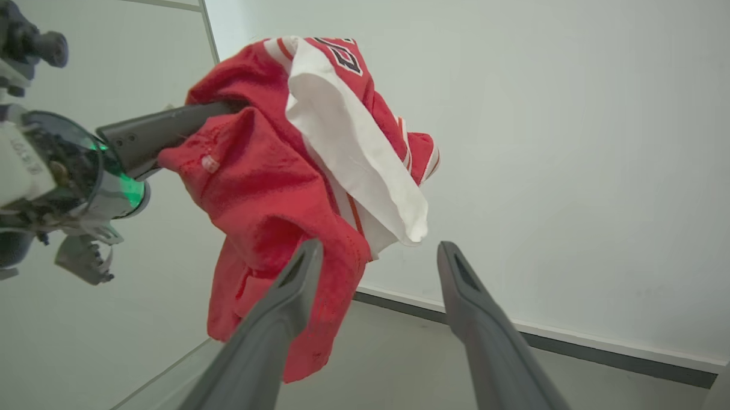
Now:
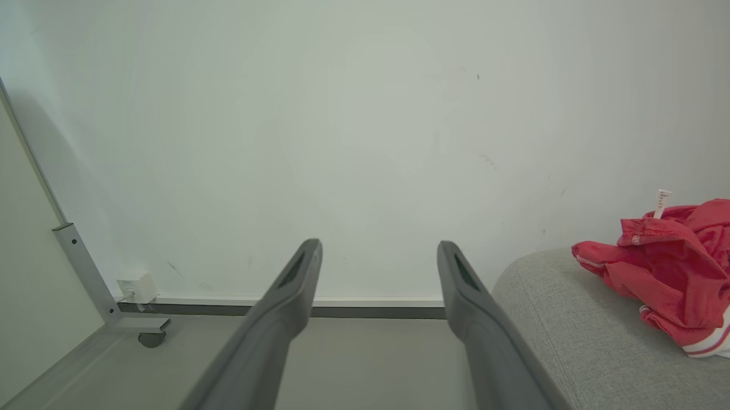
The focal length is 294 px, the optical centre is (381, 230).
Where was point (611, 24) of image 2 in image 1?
out of view
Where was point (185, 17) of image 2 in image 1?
[380, 16]
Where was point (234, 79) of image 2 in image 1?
[420, 75]
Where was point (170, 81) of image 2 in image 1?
hidden
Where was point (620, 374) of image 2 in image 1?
out of view
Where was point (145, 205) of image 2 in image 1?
hidden
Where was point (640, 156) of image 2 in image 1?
out of view
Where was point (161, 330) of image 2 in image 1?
hidden
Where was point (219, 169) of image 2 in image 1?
hidden
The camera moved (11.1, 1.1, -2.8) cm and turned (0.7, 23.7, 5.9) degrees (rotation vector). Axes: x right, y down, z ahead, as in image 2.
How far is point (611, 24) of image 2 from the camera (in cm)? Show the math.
In image 1: out of view, so can't triangulate
Estimated depth ~ 48.0 cm
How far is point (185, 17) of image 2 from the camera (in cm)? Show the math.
In image 1: (380, 16)
Lens distortion: too large to triangulate
Estimated depth ~ 57.9 cm
